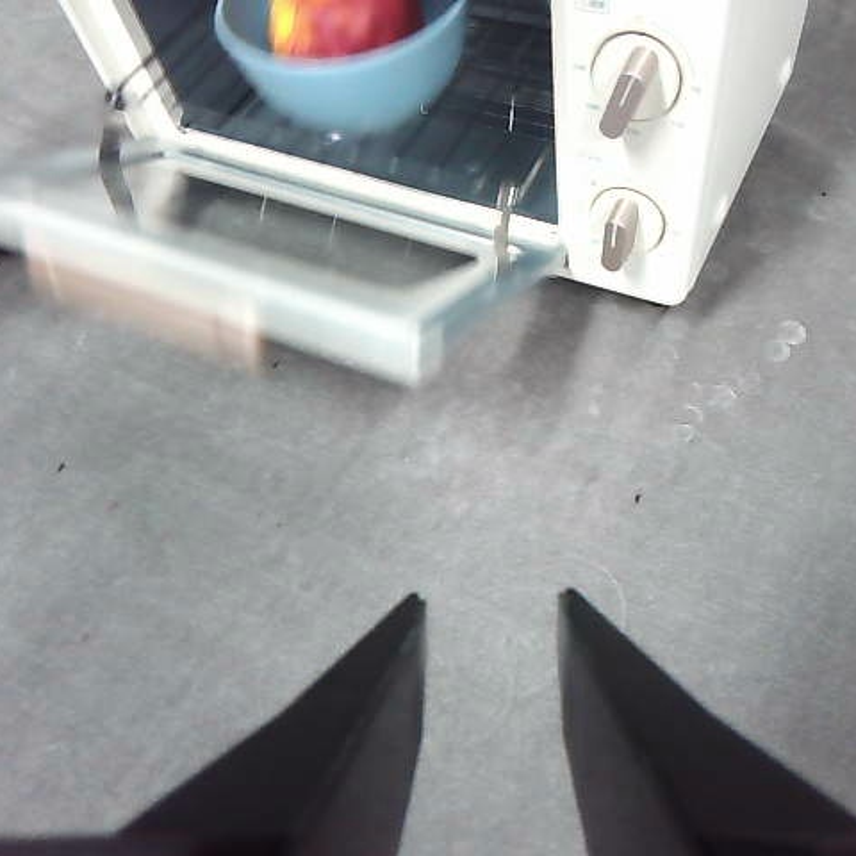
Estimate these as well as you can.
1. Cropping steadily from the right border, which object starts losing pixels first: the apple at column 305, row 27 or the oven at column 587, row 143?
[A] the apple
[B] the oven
[B]
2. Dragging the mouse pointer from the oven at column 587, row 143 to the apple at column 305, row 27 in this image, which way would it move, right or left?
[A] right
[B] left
[B]
